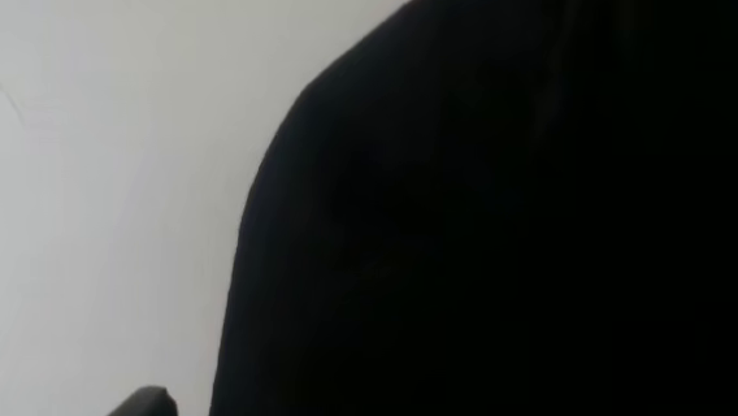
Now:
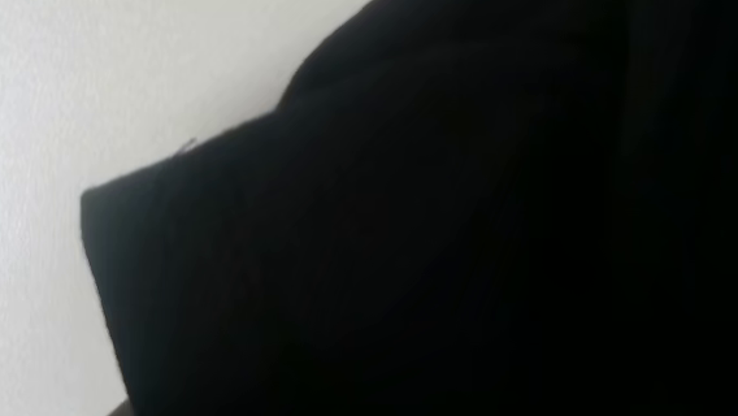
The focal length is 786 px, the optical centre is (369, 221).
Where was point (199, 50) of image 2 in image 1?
[216, 80]
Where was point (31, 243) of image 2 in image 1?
[71, 244]
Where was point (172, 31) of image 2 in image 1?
[194, 65]
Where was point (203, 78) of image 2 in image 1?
[219, 104]
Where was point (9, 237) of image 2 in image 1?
[52, 238]
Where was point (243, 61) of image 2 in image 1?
[253, 90]
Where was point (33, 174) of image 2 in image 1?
[74, 185]
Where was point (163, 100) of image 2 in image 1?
[185, 122]
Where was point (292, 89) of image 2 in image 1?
[294, 113]
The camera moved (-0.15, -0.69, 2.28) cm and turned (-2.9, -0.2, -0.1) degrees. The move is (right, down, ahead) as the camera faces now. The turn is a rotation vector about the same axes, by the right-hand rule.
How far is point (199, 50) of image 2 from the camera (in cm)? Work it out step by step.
Same point in image 1: (216, 80)
Lens distortion: small
Corrected for the turn = (216, 80) rotated by (2.9, 0.2, 0.1) degrees = (218, 38)
Parallax in x = 218 - 199 = 19 px
Pixels from centre = 218 - 369 = -151 px
Depth = (focal length · move right - pixels from centre · move ahead) / parallax = (786 · (-0.15) - (-151) · 2.28) / 19 = (-117.9 - (-344.28)) / 19 = 226.38 / 19 = 11.9 cm
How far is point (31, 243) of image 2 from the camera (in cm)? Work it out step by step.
Same point in image 1: (71, 244)
Lens distortion: small
Corrected for the turn = (71, 244) rotated by (2.9, 0.2, 0.1) degrees = (74, 204)
Parallax in x = 74 - 31 = 43 px
Pixels from centre = 74 - 369 = -295 px
Depth = (focal length · move right - pixels from centre · move ahead) / parallax = (786 · (-0.15) - (-295) · 2.28) / 43 = (-117.9 - (-672.6)) / 43 = 554.7 / 43 = 12.9 cm
